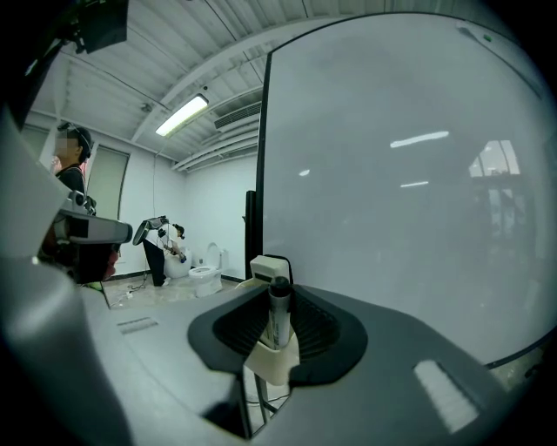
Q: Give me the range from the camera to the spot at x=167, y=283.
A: 192.9 cm
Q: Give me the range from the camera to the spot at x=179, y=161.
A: 288.7 cm
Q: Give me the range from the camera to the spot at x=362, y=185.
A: 15.6 cm
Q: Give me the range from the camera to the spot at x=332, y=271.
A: 17.8 cm
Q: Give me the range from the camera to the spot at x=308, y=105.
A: 20.0 cm
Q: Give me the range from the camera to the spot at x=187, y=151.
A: 261.5 cm
